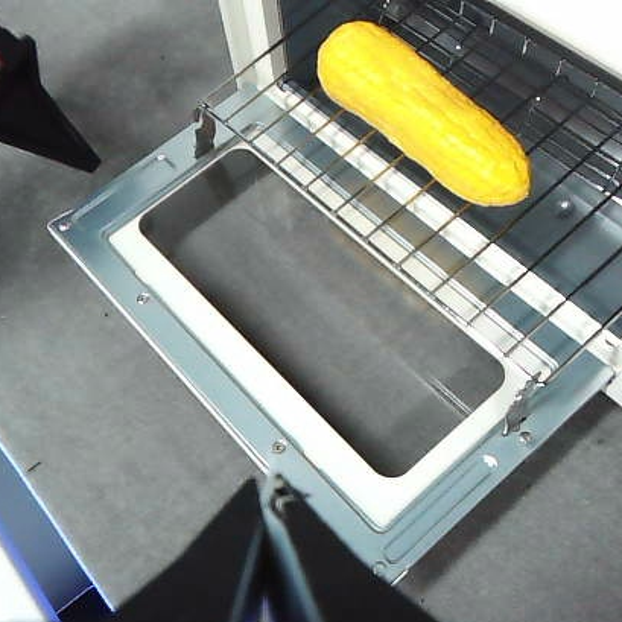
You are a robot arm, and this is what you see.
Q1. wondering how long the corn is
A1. 0.130m

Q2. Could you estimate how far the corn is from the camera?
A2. 0.330m

